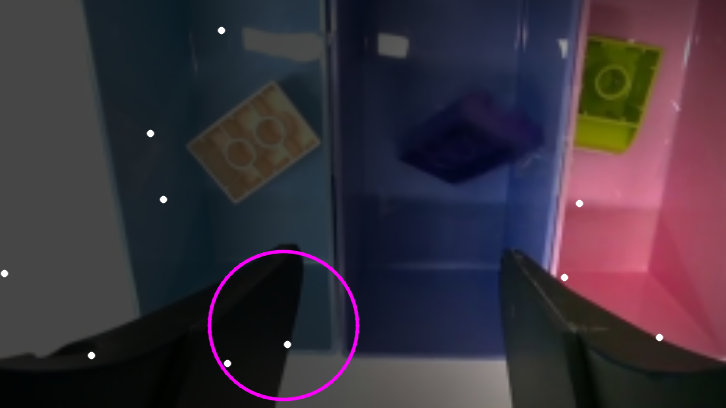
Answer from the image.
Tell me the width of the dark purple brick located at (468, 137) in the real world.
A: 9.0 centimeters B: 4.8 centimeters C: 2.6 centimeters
B: 4.8 centimeters
